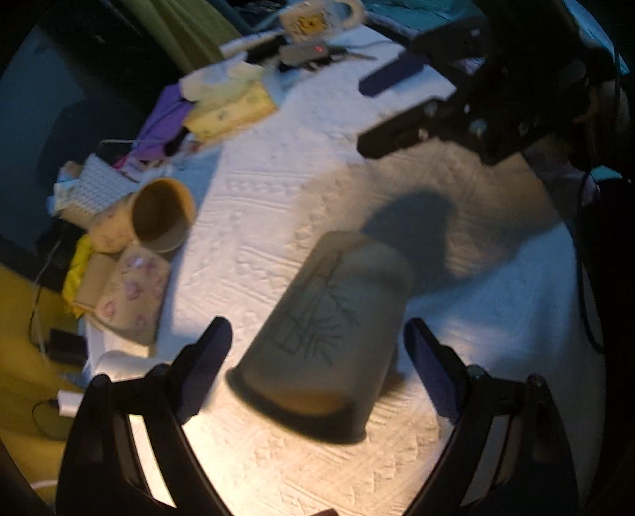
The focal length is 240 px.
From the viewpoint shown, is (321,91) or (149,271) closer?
(149,271)

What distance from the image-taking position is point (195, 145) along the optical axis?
28.2 cm

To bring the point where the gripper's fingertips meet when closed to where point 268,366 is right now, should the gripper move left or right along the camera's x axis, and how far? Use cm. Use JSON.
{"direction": "left", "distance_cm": 1.7}

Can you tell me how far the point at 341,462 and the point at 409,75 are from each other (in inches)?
10.44

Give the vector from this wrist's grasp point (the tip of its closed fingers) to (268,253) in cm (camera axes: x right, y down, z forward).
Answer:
(-3.6, -3.8, 4.8)

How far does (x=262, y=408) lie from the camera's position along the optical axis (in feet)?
0.226

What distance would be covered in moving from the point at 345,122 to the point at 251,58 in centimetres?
16.6

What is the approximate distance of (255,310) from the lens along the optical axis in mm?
166

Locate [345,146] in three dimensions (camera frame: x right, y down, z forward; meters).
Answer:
(0.024, -0.093, 0.189)

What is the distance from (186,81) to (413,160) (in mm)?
278

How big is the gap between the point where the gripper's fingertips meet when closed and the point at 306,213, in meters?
0.083

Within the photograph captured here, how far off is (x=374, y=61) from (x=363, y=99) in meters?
0.091

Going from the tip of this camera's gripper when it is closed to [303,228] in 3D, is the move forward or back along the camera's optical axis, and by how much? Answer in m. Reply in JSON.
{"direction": "forward", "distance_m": 0.045}

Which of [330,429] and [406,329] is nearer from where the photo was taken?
[330,429]

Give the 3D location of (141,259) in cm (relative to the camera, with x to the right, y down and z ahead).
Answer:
(-15.6, 0.2, 17.4)

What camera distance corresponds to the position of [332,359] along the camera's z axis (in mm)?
78

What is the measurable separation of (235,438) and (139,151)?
44.2 centimetres

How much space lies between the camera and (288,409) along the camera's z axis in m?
0.069

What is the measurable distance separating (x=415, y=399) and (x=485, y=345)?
0.050 metres

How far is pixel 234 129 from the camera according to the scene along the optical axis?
0.851 ft

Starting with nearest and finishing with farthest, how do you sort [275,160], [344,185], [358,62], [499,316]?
1. [499,316]
2. [344,185]
3. [275,160]
4. [358,62]

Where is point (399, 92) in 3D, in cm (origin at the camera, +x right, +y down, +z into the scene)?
(8.2, -16.5, 19.4)

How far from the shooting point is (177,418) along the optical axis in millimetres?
55

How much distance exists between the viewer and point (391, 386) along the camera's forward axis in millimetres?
118

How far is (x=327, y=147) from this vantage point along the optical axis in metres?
0.195

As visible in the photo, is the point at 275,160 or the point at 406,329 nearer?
the point at 406,329

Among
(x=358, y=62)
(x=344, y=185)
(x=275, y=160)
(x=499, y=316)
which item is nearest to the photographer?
(x=499, y=316)
